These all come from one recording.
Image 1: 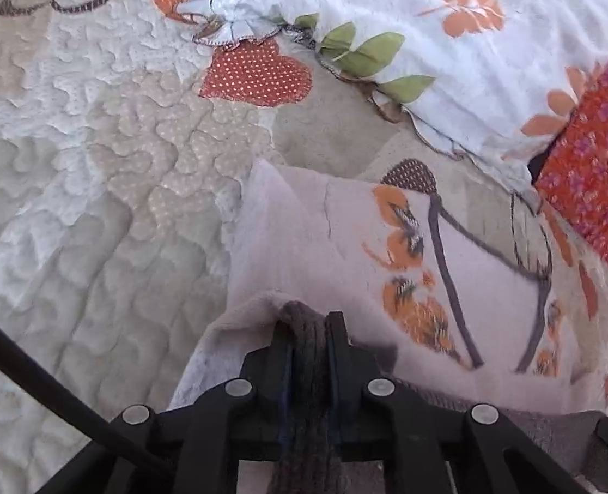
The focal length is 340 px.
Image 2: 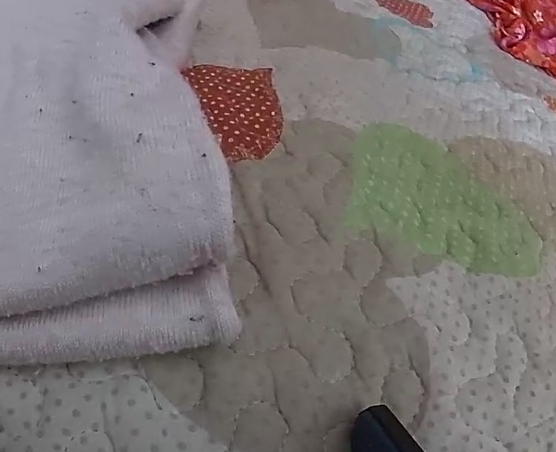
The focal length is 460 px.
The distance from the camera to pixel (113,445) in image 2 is 9.5 centimeters.
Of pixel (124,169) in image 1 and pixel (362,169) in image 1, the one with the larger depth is pixel (362,169) in image 1.
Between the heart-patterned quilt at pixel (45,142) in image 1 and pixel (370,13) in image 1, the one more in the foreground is the heart-patterned quilt at pixel (45,142) in image 1.
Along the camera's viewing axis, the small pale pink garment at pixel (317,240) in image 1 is 20.2 centimeters out.
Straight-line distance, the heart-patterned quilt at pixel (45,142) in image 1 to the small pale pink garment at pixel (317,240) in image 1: 17.2 centimeters.
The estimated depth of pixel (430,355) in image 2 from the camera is 12.8 centimeters.
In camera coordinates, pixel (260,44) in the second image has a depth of 26.4 centimeters.
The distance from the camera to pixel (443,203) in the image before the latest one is 27.5 centimeters.
